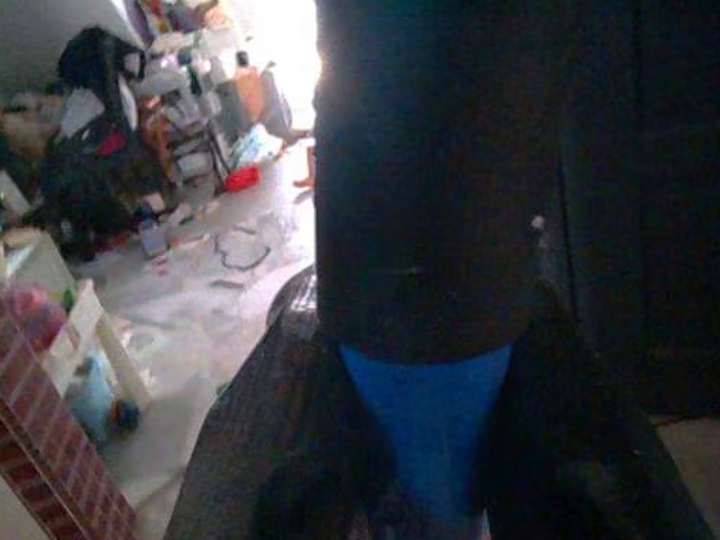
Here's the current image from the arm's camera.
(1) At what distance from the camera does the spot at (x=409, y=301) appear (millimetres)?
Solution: 61 mm.
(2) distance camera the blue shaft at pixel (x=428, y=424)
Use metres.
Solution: 0.068 m.
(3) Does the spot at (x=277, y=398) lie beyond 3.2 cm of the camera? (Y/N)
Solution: Y.
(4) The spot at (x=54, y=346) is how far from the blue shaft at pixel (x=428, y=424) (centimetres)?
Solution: 133.8 cm.
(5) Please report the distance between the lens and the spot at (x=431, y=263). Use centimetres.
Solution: 5.9 cm.
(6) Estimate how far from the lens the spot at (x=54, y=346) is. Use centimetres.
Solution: 123.1 cm.
